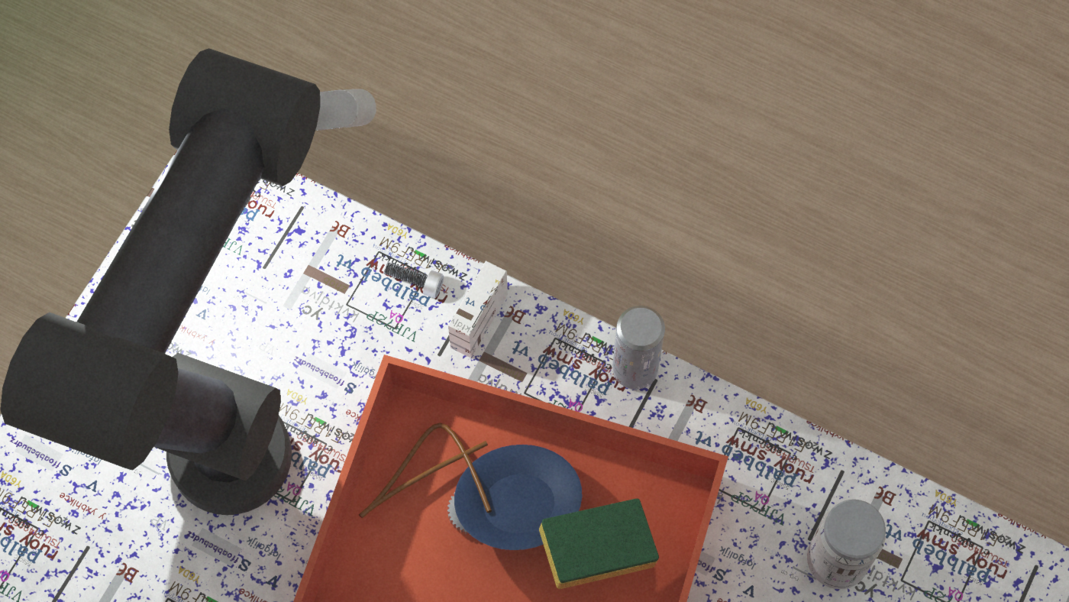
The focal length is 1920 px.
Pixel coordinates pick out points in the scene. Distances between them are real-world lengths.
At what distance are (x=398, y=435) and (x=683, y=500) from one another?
1.089ft

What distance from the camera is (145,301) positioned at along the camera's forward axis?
1684mm

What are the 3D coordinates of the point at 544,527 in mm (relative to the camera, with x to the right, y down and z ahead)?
(11, 243, 2059)

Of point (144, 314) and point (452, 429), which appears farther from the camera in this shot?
point (452, 429)

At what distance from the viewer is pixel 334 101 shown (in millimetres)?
1999

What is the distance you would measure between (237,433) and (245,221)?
0.383 metres

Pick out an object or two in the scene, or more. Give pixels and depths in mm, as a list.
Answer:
- can (637, 347): 2092 mm

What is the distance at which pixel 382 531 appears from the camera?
2.147 m

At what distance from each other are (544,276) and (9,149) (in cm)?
91.9

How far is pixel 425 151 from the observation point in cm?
318.7

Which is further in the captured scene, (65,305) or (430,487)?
(65,305)

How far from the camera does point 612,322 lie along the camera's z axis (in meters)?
3.071

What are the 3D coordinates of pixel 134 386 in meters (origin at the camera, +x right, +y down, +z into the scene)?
(-0.336, 0.071, 1.608)

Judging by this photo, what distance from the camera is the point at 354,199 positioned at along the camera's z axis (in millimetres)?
3154

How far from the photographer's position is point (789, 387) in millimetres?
3029

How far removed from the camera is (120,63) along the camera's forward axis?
3.249m

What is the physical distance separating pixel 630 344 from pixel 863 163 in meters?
1.203

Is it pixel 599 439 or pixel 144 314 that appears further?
pixel 599 439
